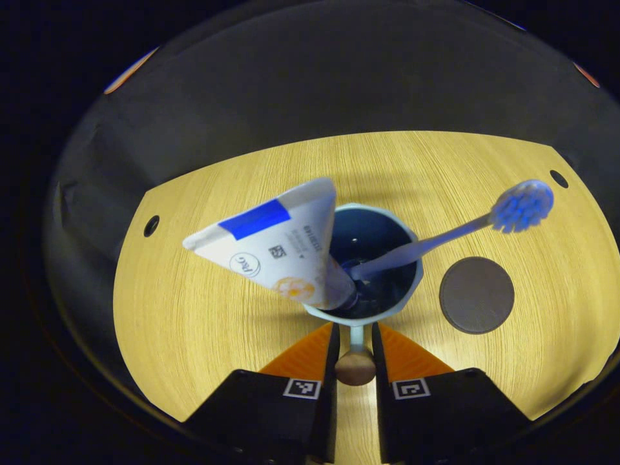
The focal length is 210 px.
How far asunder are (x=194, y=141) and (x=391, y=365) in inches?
18.98

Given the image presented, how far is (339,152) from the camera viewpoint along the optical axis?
366 millimetres

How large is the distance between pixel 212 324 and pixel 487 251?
419mm

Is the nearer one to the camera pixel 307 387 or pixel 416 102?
pixel 307 387

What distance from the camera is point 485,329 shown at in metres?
0.16

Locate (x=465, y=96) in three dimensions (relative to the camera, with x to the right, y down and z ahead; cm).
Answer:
(24.2, -27.2, 19.9)

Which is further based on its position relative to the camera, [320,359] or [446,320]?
[446,320]

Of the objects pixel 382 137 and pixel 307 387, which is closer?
pixel 307 387

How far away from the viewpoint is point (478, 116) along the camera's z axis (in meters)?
0.23

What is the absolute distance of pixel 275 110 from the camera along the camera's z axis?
0.956 ft

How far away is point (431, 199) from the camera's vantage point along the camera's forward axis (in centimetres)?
26.6

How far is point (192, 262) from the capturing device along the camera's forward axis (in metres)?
0.33

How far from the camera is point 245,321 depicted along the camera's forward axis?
0.828ft

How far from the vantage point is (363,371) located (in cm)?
8.2

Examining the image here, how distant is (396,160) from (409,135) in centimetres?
10.0

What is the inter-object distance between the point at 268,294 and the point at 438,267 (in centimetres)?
22.6

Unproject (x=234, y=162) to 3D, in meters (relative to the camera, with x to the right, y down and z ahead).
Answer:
(-0.185, -0.183, 0.440)

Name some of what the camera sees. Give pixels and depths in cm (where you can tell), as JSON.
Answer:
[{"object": "toothpaste", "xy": [273, 245]}, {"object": "cup", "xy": [367, 254]}, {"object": "toothbrush", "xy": [454, 232]}, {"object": "desk", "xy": [208, 323], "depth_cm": 26.5}, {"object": "coaster", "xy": [477, 296], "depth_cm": 18.2}]
